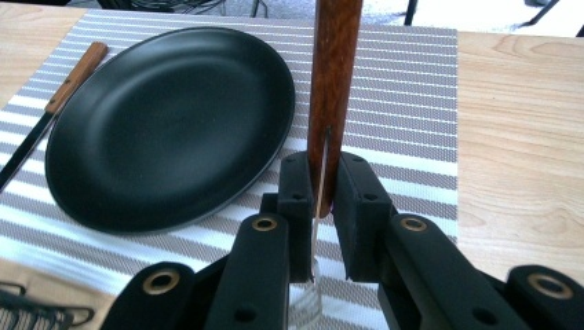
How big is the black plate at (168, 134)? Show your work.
Real size: about 20.7 cm
Opposite edges: (51, 190), (288, 72)
Size in the image = sqrt((288 - 51)^2 + (190 - 72)^2) = 265 px
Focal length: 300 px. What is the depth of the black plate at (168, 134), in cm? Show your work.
Distance = focal length * real size / size in the image = 300 * 20.7 / 265 = 23.4 cm
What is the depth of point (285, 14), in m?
1.271
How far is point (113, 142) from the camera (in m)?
0.263
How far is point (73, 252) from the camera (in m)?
0.228
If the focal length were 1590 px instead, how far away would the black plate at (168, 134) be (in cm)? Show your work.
Distance = focal length * real size / size in the image = 1590 * 20.7 / 265 = 124.2 cm
